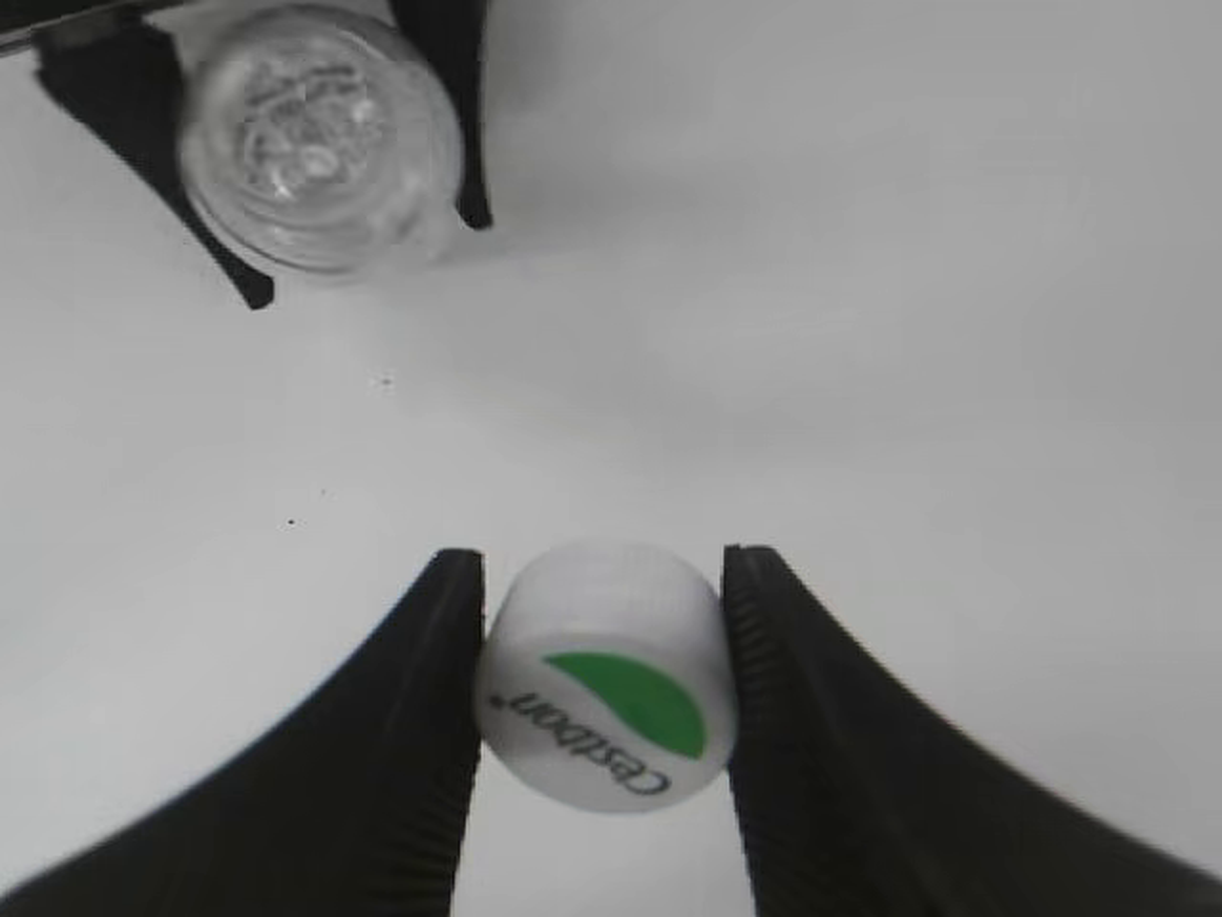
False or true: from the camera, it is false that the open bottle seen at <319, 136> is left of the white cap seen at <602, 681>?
False.
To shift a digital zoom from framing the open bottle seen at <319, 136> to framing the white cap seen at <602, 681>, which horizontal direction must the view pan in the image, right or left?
Right.
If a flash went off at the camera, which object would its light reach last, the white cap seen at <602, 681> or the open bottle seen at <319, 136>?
The open bottle.
